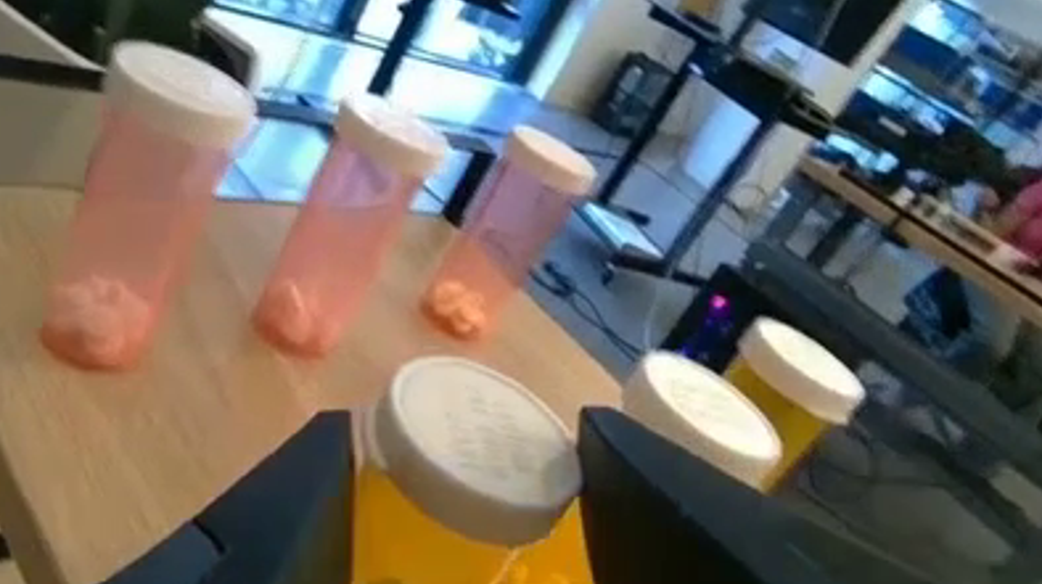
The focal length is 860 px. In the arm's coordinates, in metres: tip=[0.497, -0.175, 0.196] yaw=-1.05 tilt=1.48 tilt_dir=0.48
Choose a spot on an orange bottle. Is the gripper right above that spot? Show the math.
Orange bottle: at (421, 574)
Spot straight below the gripper: (480, 442)
Offset right in the picture ≈ -0.003 m
Offset up in the picture ≈ -0.012 m
Picture right, in the arm's axes = (cos(yaw), sin(yaw)) = (cos(-1.05), sin(-1.05)) = (0.498, -0.867)
Picture up, in the arm's axes = (-sin(yaw), cos(yaw)) = (0.867, 0.498)
Move = offset right × picture right + offset up × picture up = -0.003 × (0.498, -0.867) + (-0.012) × (0.867, 0.498) = (-0.012, -0.003) m
Target = tip + move = (0.497, -0.175) + (-0.012, -0.003) = (0.485, -0.178) m
Length of the move = √((-0.012)² + (-0.003)²) = 0.012 m
Lined up (within 0.02 m)? 0.012 < 0.02, so yes
